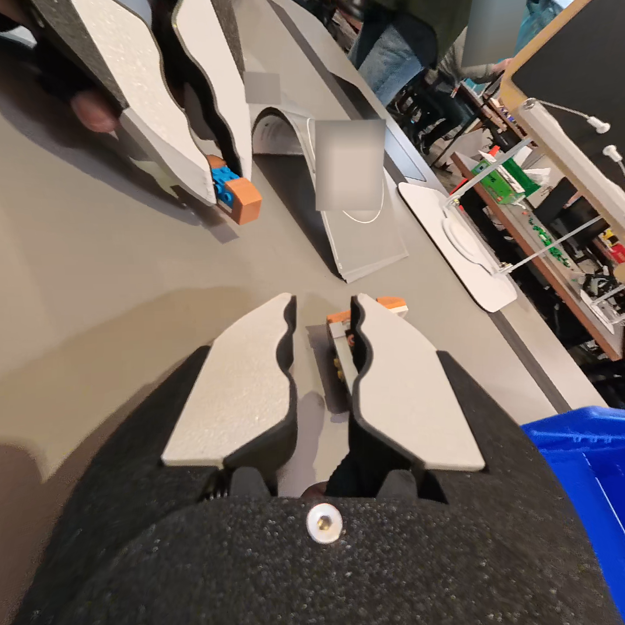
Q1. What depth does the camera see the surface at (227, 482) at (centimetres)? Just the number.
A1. 6.5

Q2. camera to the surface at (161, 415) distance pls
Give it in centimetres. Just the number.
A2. 7.3

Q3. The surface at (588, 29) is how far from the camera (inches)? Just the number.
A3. 13.8

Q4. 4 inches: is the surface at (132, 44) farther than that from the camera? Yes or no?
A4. yes

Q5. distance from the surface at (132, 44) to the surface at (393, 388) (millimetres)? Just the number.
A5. 185

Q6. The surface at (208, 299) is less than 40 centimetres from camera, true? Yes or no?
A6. yes

